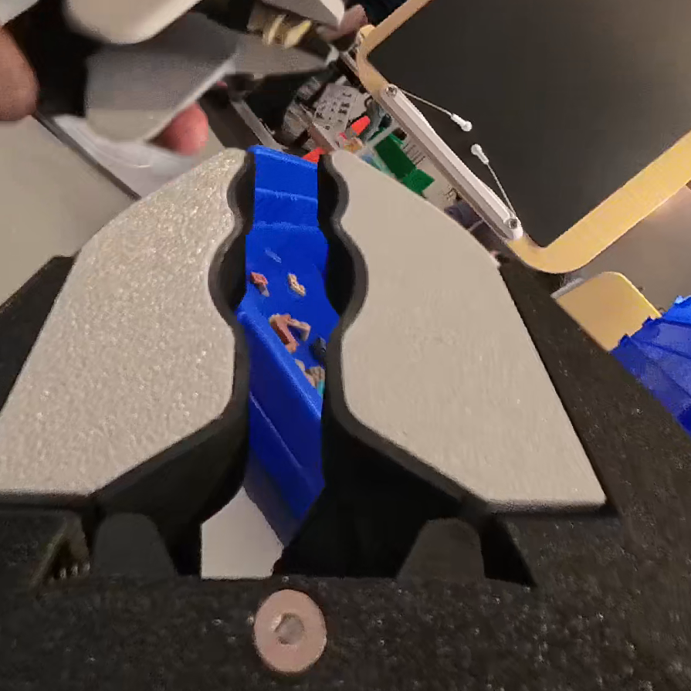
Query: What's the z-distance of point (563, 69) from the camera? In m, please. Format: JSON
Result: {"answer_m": 0.642}
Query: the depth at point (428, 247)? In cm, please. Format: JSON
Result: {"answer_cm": 10.0}
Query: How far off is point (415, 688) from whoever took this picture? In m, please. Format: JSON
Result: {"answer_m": 0.055}
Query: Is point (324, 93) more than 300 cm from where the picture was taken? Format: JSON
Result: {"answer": true}
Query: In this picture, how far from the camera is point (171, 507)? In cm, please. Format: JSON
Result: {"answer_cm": 7.4}
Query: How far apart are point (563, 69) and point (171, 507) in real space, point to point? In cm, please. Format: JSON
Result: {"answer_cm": 70.0}
